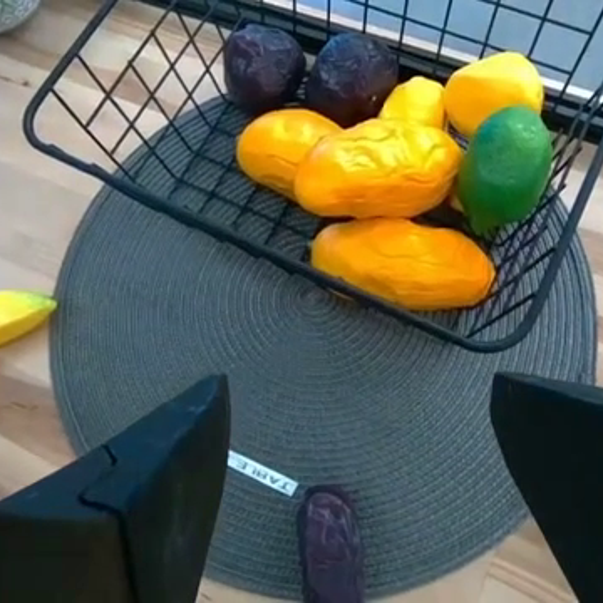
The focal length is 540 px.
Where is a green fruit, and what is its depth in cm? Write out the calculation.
Pixel: (506, 166)
Endpoints: (480, 233), (530, 109)
Apparent span = √((530 - 480)² + (233 - 109)²) = 134 px
Actual span ≈ 7.3 cm
Distance = focal length × actual span / apparent span = 540 × 7.3 / 134 = 29.4 cm
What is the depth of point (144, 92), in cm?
45.0
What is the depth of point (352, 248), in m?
0.32
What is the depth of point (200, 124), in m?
0.43
